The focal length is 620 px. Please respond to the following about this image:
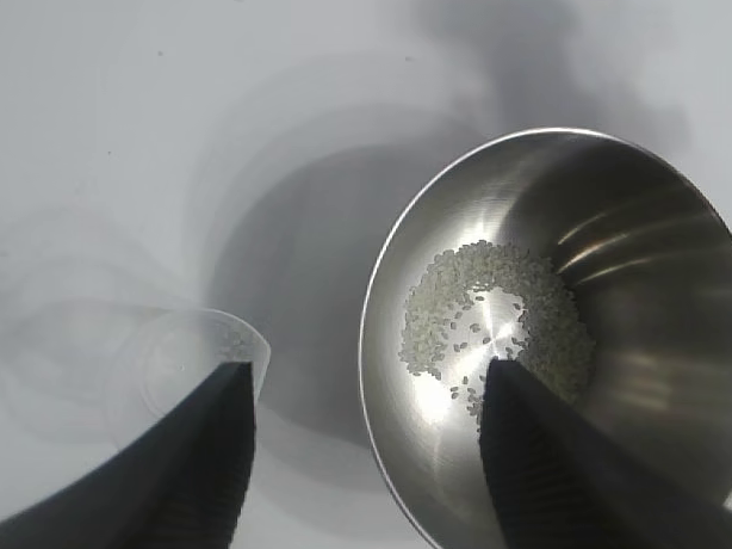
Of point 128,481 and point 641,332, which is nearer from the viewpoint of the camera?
point 128,481

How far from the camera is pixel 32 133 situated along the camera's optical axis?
31.6 centimetres

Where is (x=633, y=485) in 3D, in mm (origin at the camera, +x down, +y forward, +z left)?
(26, 77, -33)

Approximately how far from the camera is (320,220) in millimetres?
349

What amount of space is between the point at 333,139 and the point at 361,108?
0.086ft

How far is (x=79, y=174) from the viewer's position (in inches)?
12.59

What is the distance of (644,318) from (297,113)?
0.735 feet

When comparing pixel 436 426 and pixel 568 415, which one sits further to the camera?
pixel 436 426

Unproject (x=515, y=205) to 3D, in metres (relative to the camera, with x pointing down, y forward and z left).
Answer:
(-0.039, 0.347, -0.085)

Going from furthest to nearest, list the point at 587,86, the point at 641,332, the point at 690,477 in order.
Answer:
the point at 587,86 > the point at 641,332 > the point at 690,477

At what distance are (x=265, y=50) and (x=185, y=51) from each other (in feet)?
0.143

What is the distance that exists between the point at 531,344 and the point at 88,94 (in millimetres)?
283

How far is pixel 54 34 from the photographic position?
322mm

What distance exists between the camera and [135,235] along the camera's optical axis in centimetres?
32.4

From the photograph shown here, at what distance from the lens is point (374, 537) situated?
0.346 metres

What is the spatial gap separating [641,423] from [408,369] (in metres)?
0.127

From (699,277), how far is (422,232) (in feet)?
0.475

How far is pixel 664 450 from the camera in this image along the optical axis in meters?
0.311

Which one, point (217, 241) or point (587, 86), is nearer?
point (217, 241)

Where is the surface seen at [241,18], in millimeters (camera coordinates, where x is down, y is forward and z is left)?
(-144, 347, 70)

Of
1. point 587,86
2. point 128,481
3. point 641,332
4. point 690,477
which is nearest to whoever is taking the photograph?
point 128,481

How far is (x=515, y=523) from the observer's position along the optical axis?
0.104 meters

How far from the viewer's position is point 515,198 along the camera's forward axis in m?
0.341
